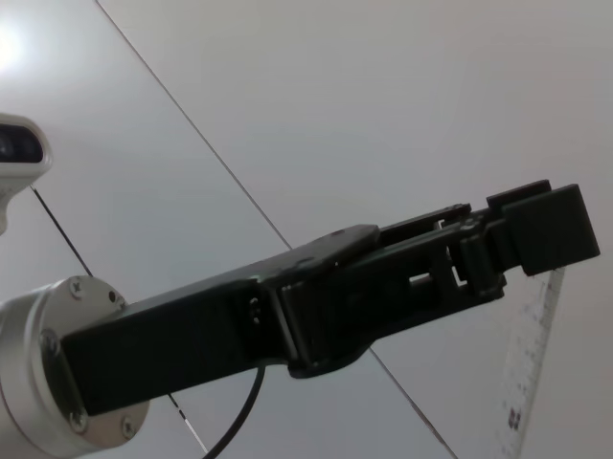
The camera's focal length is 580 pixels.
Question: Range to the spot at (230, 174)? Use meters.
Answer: About 0.688 m.

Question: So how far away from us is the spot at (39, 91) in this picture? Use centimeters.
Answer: About 91.3 cm.

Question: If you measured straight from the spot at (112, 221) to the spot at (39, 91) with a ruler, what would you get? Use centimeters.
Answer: About 23.9 cm.

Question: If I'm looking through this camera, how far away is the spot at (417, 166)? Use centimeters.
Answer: About 52.3 cm.

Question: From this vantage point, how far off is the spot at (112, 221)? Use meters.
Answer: About 0.884 m.

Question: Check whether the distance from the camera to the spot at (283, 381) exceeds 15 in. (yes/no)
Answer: Yes.

